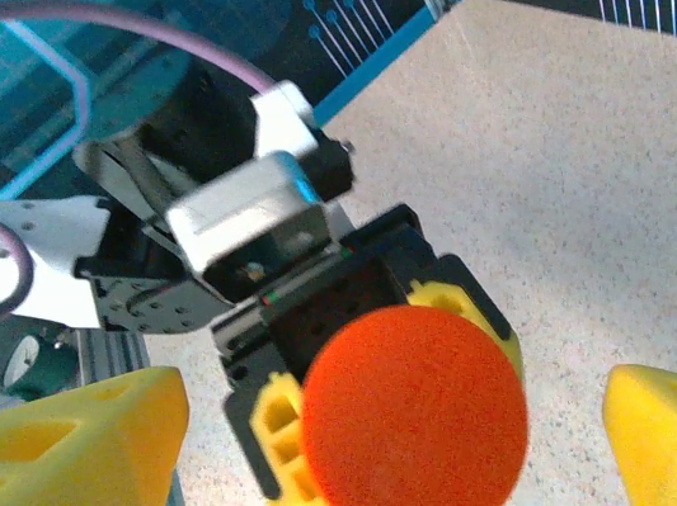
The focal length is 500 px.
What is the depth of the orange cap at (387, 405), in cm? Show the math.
Actual size ≈ 4.5 cm
Endpoints: (304, 405), (525, 405)
Size in pixels = 525 - 304 = 221 px
Depth = focal length · actual size / size in pixels = 500 · 4.5 / 221 = 10.2 cm
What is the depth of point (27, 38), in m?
0.588
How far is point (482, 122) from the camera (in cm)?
60.1
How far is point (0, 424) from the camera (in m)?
0.070
